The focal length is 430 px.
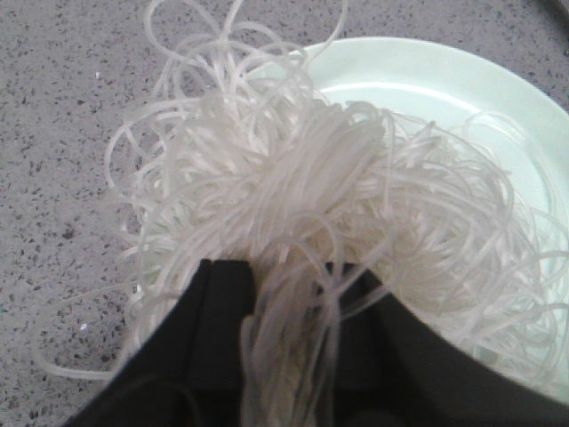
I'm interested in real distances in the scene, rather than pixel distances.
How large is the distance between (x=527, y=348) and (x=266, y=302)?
105 mm

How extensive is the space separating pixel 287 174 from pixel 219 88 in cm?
5.4

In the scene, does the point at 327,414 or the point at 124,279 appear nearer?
the point at 327,414

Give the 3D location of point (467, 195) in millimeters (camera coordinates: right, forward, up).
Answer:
(57, 137, 0)

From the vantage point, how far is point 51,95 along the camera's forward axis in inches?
8.35

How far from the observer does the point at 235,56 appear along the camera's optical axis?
0.593 feet

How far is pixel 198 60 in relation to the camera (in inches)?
8.30

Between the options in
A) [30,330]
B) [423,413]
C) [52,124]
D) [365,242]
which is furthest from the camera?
[52,124]

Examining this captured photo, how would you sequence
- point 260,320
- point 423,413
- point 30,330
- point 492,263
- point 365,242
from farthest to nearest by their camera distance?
point 30,330, point 492,263, point 365,242, point 260,320, point 423,413

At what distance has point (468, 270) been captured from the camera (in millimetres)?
134

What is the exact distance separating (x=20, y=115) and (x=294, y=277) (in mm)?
178

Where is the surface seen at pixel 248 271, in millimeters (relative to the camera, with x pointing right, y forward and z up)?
(-9, 106, -19)

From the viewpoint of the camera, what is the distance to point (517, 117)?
0.181 m

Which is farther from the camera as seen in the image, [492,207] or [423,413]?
[492,207]

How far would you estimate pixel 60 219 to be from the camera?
0.623ft

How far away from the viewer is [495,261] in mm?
140

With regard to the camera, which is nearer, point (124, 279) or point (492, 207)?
point (492, 207)

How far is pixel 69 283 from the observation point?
18.0 centimetres

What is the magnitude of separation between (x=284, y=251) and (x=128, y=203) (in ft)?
0.348

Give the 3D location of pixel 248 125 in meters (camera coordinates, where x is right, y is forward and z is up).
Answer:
(-0.012, 0.143, 0.022)

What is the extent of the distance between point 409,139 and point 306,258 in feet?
0.296

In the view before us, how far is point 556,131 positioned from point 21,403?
9.11 inches

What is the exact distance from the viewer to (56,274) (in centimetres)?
18.1
